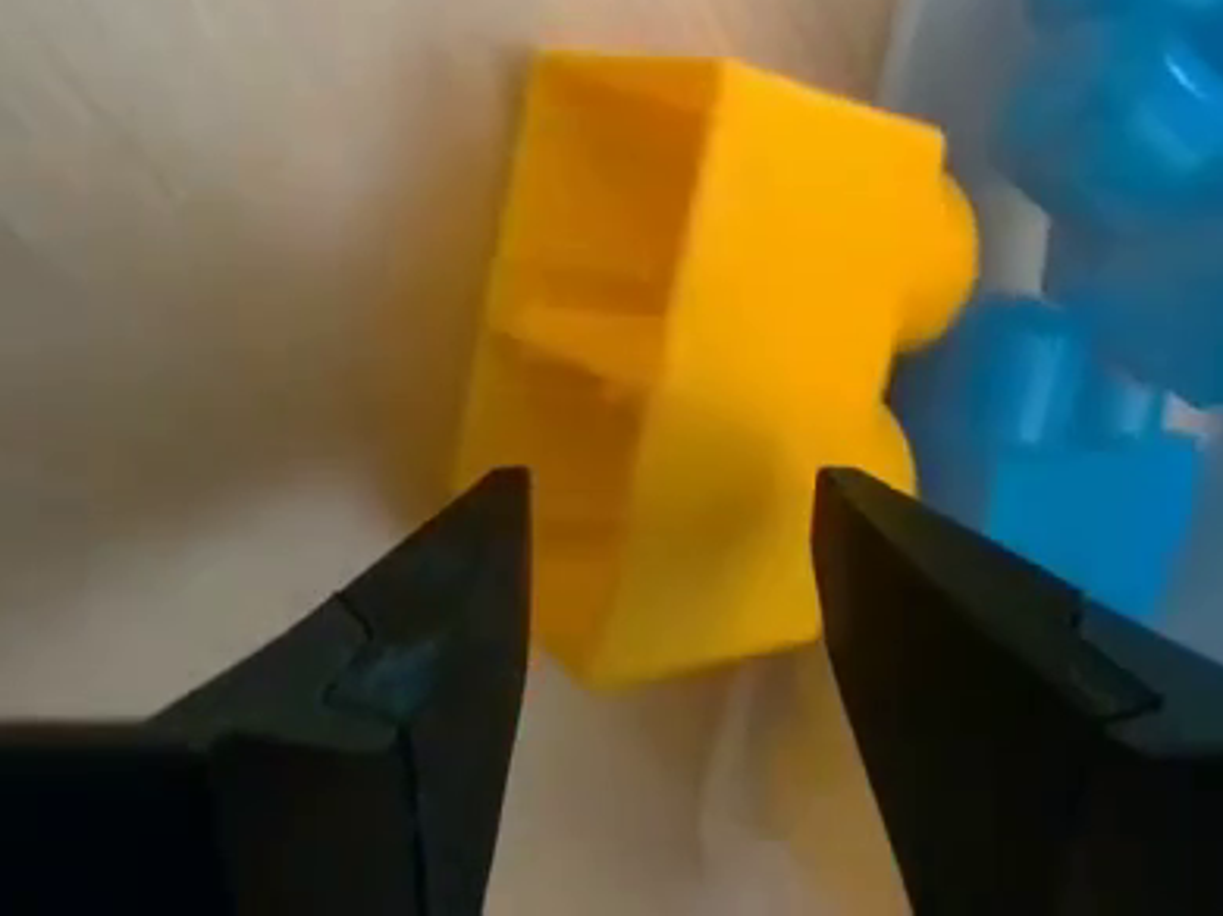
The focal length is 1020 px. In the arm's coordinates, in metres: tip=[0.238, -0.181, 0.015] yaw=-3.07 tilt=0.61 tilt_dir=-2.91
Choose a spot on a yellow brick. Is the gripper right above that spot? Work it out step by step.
Yellow brick: pixel (713, 384)
Where the gripper would land: (684, 526)
Error right in the image ~ 0.002 m
Error up in the image ~ 0.016 m
Image right, in the arm's axes = (cos(yaw), sin(yaw)) = (cos(-3.07), sin(-3.07)) = (-0.997, -0.072)
Image up, in the arm's axes = (-sin(yaw), cos(yaw)) = (0.072, -0.997)
Move = error right * image right + error up * image up = 0.002 * (-0.997, -0.072) + 0.016 * (0.072, -0.997) = (-0.001, -0.016) m
Target = tip + move = (0.238, -0.181) + (-0.001, -0.016) = (0.237, -0.197) m
Distance to move = sqrt((-0.001)**2 + (-0.016)**2) = 0.016 m
Lined up (within 0.02 m)? 0.016 < 0.02, so yes
